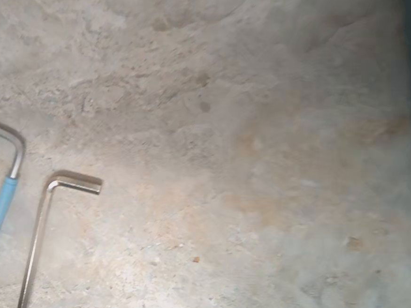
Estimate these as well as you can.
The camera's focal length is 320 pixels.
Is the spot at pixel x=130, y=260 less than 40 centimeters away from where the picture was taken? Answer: Yes.
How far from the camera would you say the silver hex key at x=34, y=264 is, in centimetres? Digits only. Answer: 16.5
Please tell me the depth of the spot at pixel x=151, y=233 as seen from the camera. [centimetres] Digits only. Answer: 17.9
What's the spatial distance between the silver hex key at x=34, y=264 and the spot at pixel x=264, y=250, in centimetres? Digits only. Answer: 13.3
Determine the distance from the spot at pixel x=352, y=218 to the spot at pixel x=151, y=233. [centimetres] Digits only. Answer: 11.0
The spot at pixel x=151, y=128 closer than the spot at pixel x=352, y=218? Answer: Yes.
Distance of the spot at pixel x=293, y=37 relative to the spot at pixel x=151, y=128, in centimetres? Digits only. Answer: 8.4
